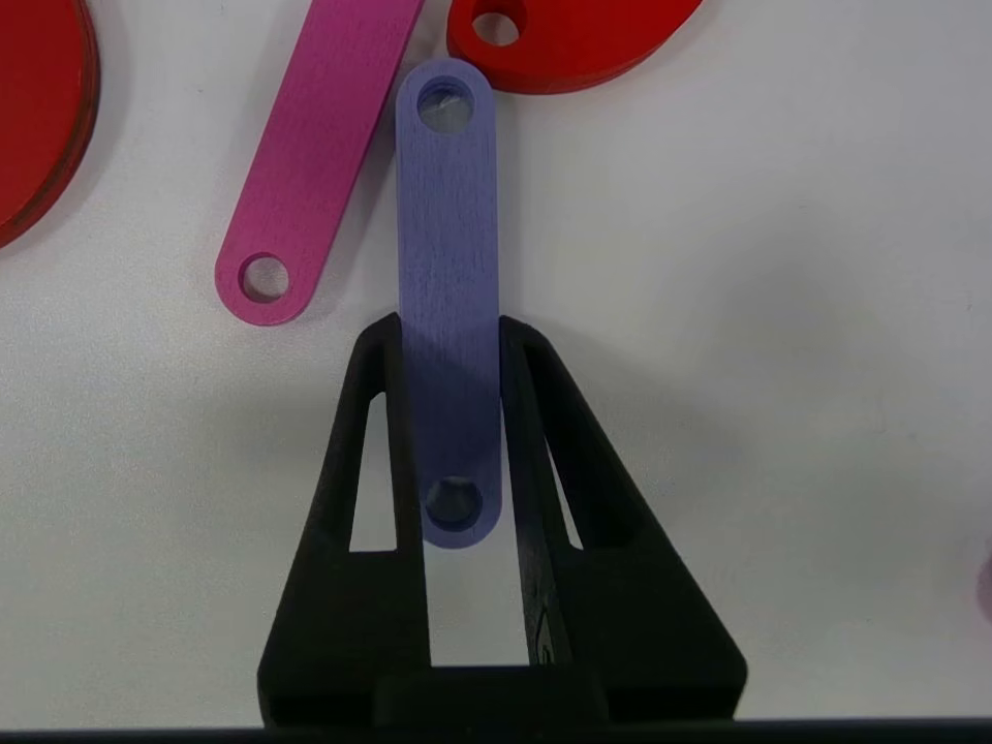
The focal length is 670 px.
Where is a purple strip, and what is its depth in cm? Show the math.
Position in the image: (447, 208)
Edge pixels: (444, 58), (454, 547)
Size in the image = sqrt((454 - 444)^2 + (547 - 58)^2) = 489 px
Actual size ≈ 8.4 cm
Depth = focal length * actual size / size in the image = 670 * 8.4 / 489 = 11.5 cm
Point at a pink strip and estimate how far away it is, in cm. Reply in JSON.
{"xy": [311, 154], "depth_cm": 11.8}
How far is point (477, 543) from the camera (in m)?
0.127
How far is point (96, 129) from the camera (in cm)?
12.2
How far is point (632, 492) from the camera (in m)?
0.083
